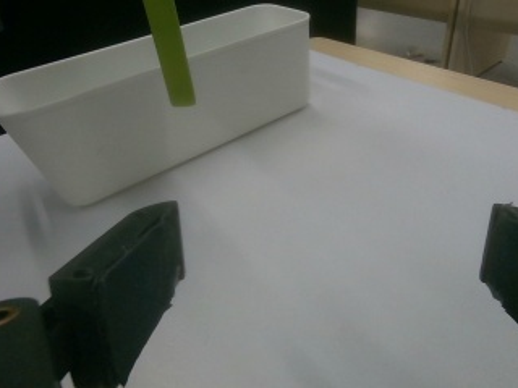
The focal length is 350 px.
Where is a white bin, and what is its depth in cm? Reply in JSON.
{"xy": [151, 89], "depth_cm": 27.7}
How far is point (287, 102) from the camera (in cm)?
36.7
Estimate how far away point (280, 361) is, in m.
0.19
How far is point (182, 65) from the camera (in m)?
0.19
